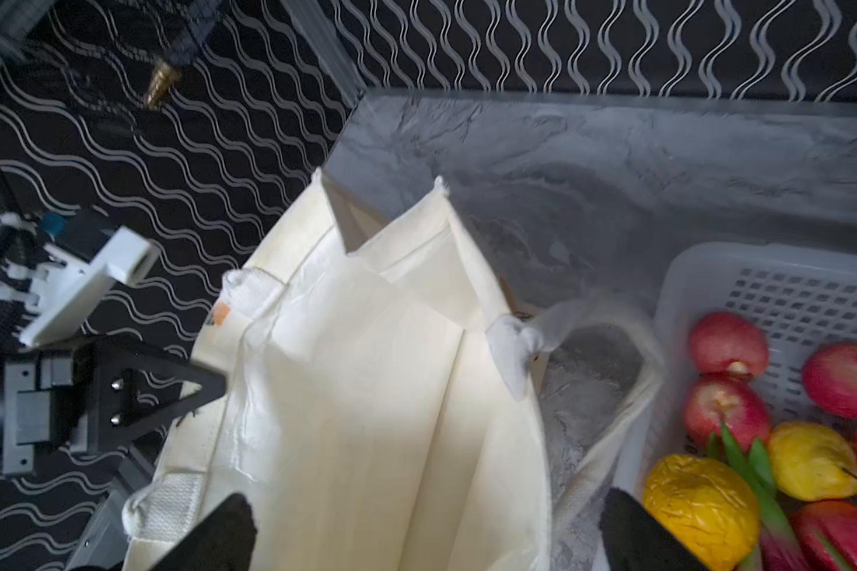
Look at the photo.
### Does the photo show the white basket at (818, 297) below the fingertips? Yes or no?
No.

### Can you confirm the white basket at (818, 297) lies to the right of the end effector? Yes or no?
Yes.

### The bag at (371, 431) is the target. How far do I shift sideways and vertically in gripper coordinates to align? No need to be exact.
Aligning the claw with the bag at (371, 431) in the end effector's frame takes 5 centimeters to the left and 19 centimeters down.

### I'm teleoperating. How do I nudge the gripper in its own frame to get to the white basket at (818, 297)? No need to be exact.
Move 31 centimeters to the right, 5 centimeters down and 21 centimeters forward.

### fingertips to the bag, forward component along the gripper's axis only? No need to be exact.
22 centimeters forward.

